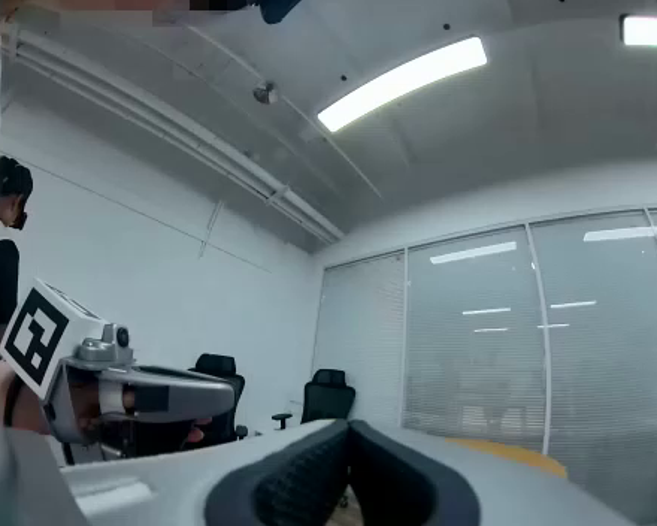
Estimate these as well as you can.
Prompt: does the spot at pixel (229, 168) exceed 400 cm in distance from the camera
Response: nope

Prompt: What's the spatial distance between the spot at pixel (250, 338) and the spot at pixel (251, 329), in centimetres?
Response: approx. 9.5 cm

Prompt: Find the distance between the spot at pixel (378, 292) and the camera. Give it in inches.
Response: approx. 87.7 in

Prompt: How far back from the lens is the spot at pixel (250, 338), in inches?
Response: approx. 86.0 in

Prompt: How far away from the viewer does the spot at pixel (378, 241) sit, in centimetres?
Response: approx. 252.1 cm

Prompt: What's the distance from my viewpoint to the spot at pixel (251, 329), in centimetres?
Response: approx. 223.0 cm

